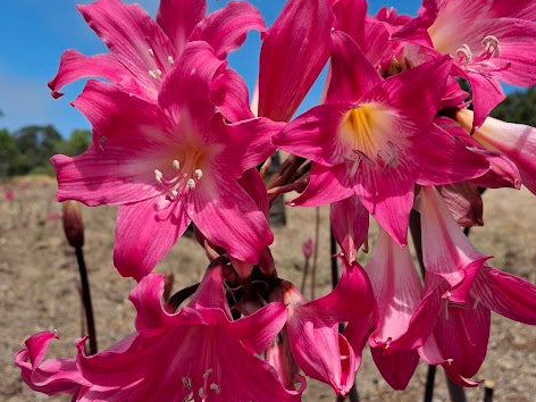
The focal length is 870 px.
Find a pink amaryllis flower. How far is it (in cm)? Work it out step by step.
Pixel: (167, 368)
Edges: (31, 386), (276, 334)
Span in pixels = sqrt((276 - 31)**2 + (386 - 334)**2) = 250 px
Real span ~ 9.0 cm
Depth = focal length * real span / span in pixels = 870 * 9.0 / 250 = 31.3 cm
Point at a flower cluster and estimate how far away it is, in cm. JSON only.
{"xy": [329, 156], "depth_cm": 30.4}
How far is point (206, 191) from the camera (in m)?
0.319
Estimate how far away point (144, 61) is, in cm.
34.4
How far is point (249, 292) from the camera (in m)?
0.334
